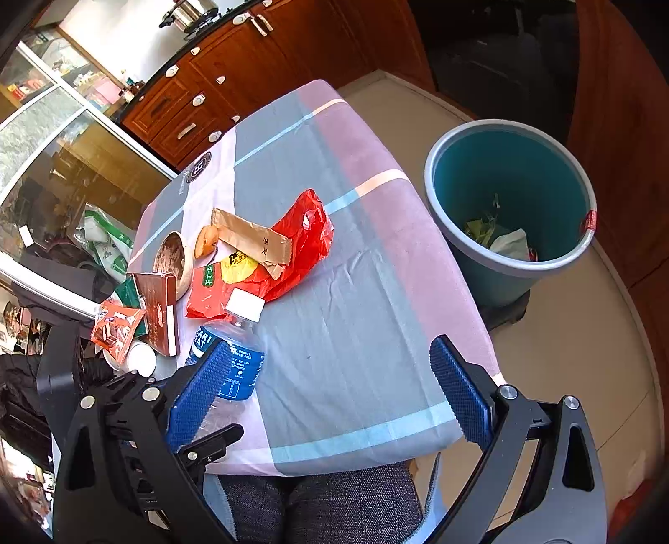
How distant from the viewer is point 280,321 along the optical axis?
23.2cm

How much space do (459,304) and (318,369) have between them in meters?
0.122

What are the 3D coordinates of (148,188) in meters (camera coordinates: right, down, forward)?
(-0.901, -0.396, 0.987)

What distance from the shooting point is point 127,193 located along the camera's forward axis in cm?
82.7

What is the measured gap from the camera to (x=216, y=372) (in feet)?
0.311

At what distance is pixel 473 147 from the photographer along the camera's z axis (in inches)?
12.22

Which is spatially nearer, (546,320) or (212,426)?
(212,426)

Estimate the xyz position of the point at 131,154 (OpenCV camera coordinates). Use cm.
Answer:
(-101.6, -58.4, 91.4)

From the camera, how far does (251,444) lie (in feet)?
0.632

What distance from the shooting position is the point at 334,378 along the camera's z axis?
19.0 cm

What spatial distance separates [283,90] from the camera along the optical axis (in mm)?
1069

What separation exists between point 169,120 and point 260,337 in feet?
4.343

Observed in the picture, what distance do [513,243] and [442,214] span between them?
0.685 ft

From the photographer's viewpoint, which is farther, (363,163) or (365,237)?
(363,163)

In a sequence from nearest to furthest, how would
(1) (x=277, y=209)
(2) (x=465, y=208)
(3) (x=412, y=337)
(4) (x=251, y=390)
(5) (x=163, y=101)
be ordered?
(3) (x=412, y=337)
(4) (x=251, y=390)
(1) (x=277, y=209)
(2) (x=465, y=208)
(5) (x=163, y=101)

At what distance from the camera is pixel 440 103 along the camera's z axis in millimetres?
865

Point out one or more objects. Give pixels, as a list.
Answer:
- empty clear Pocari Sweat bottle (234,347)
- teal bin (494,284)

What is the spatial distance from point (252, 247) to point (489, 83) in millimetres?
789
